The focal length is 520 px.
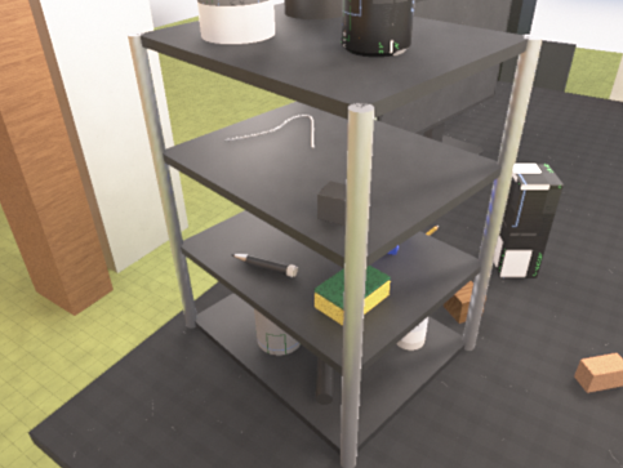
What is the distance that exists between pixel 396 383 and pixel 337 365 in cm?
20.8

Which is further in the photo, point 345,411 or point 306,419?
point 306,419

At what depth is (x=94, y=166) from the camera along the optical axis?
6.053ft

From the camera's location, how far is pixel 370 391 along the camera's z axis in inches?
30.51

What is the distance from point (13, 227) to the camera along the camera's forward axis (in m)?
1.82

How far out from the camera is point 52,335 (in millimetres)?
1817

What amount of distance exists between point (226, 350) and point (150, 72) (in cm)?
44.1

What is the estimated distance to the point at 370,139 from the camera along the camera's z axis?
1.408 feet

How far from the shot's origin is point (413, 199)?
608 millimetres

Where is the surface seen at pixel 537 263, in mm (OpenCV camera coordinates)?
(419, 55, 981)

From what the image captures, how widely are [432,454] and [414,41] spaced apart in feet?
1.72

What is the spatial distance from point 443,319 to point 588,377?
0.23m

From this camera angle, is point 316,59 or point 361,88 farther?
point 316,59

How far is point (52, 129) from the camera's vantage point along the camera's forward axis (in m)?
1.59

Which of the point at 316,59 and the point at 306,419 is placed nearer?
the point at 316,59

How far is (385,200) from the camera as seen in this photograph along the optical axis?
607 mm

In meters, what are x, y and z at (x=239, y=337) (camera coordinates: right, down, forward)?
(-0.119, 0.170, 0.868)
